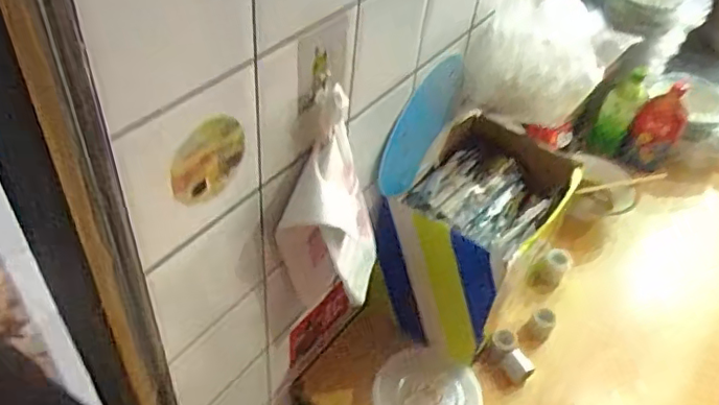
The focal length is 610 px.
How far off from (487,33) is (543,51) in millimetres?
93

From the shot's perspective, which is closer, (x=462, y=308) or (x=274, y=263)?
(x=274, y=263)

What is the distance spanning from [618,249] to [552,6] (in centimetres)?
56.8

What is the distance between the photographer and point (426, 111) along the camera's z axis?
900 mm

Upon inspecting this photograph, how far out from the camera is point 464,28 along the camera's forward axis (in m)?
0.895

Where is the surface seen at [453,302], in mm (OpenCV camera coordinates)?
(145, 155, 947)

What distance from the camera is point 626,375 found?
1041 mm

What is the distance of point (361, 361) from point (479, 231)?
28.3 centimetres

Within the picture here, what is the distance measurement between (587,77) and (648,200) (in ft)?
1.515

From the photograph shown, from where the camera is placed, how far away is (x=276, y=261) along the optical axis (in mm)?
715

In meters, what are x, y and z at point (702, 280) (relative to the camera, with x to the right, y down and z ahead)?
(0.687, 0.156, 1.221)

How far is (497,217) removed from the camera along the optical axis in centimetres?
96.5

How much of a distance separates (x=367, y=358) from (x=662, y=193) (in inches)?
30.66

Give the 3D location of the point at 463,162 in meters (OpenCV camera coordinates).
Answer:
(0.172, -0.066, 1.007)

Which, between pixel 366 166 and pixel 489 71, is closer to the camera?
pixel 366 166

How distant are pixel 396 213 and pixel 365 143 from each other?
0.530ft

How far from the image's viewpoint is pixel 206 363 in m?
0.711

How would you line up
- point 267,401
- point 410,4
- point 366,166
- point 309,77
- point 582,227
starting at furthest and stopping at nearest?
point 582,227, point 267,401, point 366,166, point 410,4, point 309,77

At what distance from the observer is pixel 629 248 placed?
1.244 m

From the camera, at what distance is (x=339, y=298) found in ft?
3.159

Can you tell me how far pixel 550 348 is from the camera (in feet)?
3.470

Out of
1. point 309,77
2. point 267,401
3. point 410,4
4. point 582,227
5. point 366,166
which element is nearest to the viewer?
point 309,77

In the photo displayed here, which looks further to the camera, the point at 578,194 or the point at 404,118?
the point at 578,194
